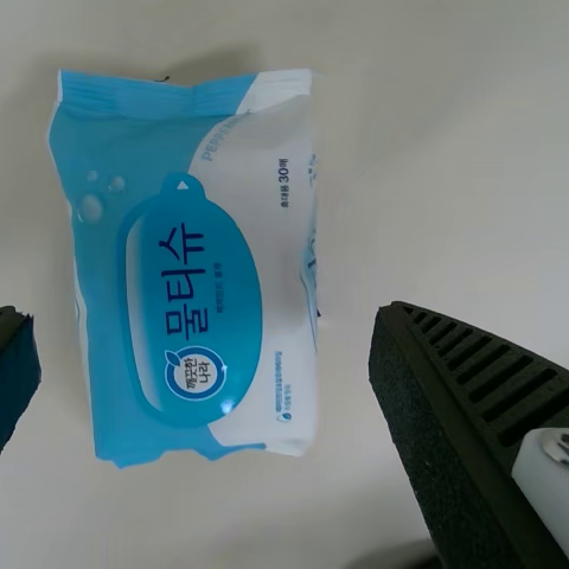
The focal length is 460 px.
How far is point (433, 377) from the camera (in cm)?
8.8
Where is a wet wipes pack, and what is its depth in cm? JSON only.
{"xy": [190, 180], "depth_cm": 12.7}
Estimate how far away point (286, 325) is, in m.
0.14
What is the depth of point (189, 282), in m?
0.13
